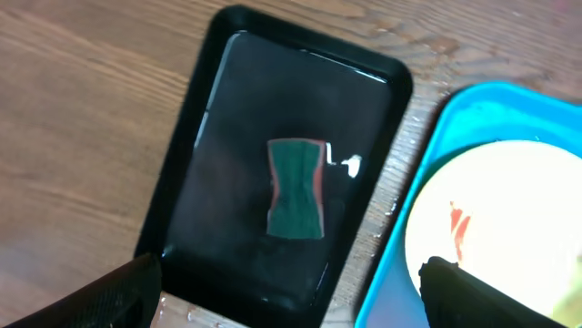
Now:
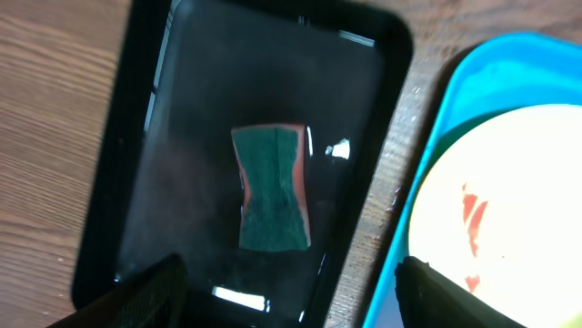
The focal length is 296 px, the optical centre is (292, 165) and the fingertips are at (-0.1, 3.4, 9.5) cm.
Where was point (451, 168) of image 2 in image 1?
[443, 185]
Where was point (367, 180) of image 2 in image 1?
[372, 188]
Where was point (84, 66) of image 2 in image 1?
[153, 83]
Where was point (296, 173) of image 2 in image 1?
[316, 178]
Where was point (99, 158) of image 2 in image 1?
[165, 157]
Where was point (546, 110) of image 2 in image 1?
[520, 145]
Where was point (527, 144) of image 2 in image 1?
[504, 170]
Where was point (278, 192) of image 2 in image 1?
[302, 192]
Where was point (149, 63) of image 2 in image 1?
[208, 84]
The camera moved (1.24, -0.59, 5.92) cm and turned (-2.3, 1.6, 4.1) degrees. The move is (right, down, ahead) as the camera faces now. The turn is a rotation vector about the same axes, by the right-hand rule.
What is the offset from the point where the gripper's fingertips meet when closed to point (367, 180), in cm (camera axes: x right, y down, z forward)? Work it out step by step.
In image 1: (372, 188)
Lens distortion: small
Corrected for the turn = (372, 188) rotated by (2.3, -1.6, -4.1) degrees = (364, 171)
Disparity in y = 171 − 180 = -9 px, too small to triangulate
Depth by eye ≈ 21.3 cm
Right of the camera = (x − centre x) × depth ÷ focal length = (367 − 292) × 21.3 ÷ 296 = 5.4 cm
Down from the camera = (y − centre y) × depth ÷ focal length = (180 − 165) × 21.3 ÷ 296 = 1.1 cm
Offset = (right, down, depth) − fingertips = (5.4, 1.1, 21.3) − (-0.1, 3.4, 9.5) = (5.5, -2.3, 11.8) cm
Would closing now pinch that exact spot? no
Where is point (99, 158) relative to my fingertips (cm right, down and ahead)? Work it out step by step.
In image 1: (165, 157)
Lens distortion: small
Corrected for the turn = (165, 157) rotated by (2.3, -1.6, -4.1) degrees = (154, 154)
Disparity in x = 154 − 99 = 55 px
Pixels from centre = 154 − 292 = -138 px
Depth = (focal length × move right − pixels from centre × move ahead) ÷ disparity = (296 × 1.24 − (-138) × 5.92) ÷ 55 = (367.04 − (-816.96)) ÷ 55 = 1184 ÷ 55 = 21.5 cm
Right of the camera = (x − centre x) × depth ÷ focal length = (99 − 292) × 21.5 ÷ 296 = -14.0 cm
Down from the camera = (y − centre y) × depth ÷ focal length = (158 − 165) × 21.5 ÷ 296 = -0.5 cm
Offset = (right, down, depth) − fingertips = (-14.0, -0.5, 21.5) − (-0.1, 3.4, 9.5) = (-13.9, -3.9, 12.0) cm
Would closing now pinch that exact spot? no
